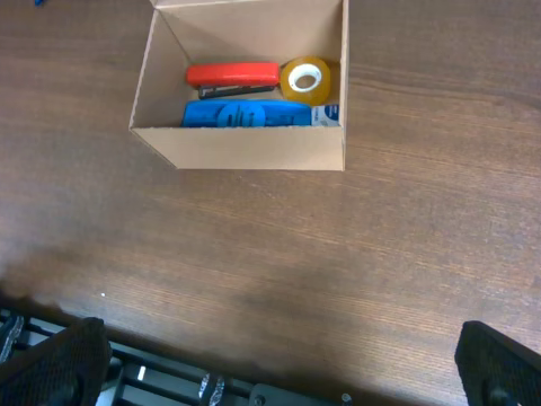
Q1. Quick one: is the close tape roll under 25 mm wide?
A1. No

